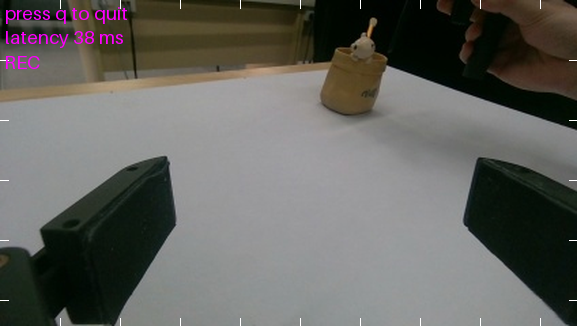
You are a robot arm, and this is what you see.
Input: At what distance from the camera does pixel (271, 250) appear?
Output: 0.195m or so.
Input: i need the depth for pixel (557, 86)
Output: It's about 0.303m away.
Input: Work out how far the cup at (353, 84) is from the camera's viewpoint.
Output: About 0.389m.
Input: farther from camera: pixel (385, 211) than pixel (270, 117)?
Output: No
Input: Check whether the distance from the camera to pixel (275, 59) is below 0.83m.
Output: No
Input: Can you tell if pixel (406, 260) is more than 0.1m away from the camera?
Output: Yes
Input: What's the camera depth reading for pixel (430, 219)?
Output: It's roughly 0.244m from the lens.
